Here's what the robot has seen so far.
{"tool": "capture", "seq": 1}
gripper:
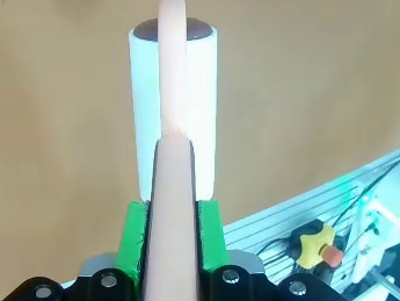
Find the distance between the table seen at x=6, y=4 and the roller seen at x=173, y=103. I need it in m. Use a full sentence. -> In the real scene, the table seen at x=6, y=4 and the roller seen at x=173, y=103 are separated by 0.240 m, point to point.
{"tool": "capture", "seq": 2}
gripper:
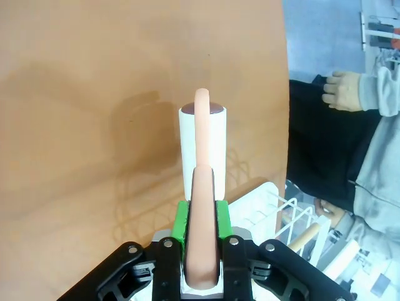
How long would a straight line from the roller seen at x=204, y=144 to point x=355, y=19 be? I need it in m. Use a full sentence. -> The actual distance between the roller seen at x=204, y=144 and point x=355, y=19 is close to 2.876 m.
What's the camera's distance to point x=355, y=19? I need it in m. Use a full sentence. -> The z-distance from the camera to point x=355, y=19 is 1.816 m.
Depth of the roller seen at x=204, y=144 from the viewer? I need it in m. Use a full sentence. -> From the viewpoint of this photo, the roller seen at x=204, y=144 is 0.167 m away.
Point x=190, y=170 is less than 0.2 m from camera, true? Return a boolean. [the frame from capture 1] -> true
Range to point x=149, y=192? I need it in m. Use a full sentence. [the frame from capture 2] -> The z-distance from the camera to point x=149, y=192 is 0.268 m.
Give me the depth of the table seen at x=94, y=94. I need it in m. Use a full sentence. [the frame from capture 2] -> The range from the camera to the table seen at x=94, y=94 is 0.196 m.
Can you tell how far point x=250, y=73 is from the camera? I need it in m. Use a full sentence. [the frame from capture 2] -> Point x=250, y=73 lies at roughly 0.285 m from the camera.
